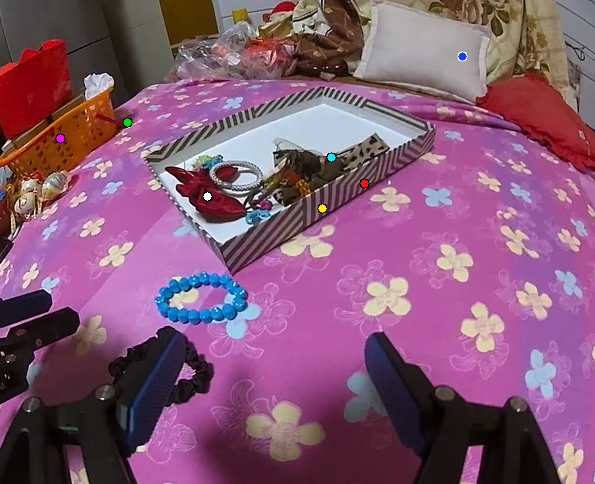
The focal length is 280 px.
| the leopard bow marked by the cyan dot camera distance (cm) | 29 |
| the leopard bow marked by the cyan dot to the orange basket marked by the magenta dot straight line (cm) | 55 |
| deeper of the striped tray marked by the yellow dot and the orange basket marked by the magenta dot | orange basket |
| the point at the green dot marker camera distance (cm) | 57 |
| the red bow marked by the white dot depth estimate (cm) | 26 |
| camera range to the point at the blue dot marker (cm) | 60 |
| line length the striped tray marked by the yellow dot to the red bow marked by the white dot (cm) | 11 |
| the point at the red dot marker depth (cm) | 28 |
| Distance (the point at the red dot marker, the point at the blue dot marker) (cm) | 73 |
